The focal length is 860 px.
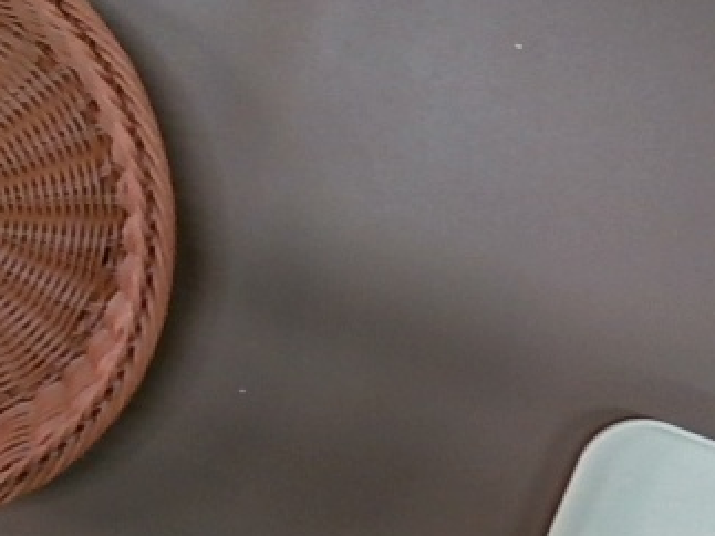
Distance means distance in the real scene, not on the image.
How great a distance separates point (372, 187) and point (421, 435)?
0.426 ft

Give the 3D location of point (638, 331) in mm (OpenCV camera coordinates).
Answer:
(140, 32, 429)

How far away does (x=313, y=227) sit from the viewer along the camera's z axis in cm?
43.5

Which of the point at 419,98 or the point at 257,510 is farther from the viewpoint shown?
the point at 257,510

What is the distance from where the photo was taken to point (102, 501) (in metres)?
0.461

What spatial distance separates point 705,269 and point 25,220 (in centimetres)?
34.1

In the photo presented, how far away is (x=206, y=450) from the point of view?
453 mm

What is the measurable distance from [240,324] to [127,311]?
0.211ft

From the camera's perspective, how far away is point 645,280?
42.6 cm

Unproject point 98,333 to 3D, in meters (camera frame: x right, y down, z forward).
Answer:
(-0.130, 0.033, 0.428)

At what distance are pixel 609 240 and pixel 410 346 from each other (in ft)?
0.368

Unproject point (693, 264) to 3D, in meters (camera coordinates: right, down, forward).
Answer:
(0.165, -0.002, 0.423)

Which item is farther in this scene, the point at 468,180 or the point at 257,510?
the point at 257,510

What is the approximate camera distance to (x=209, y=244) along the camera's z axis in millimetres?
440

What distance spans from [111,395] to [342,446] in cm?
12.2

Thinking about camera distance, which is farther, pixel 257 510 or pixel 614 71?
pixel 257 510

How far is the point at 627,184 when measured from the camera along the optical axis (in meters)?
0.421

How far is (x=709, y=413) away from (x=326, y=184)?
0.224 meters

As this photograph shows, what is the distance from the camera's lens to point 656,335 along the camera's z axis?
0.428 metres

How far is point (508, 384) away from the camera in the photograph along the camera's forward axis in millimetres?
437

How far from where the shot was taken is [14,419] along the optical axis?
437 millimetres
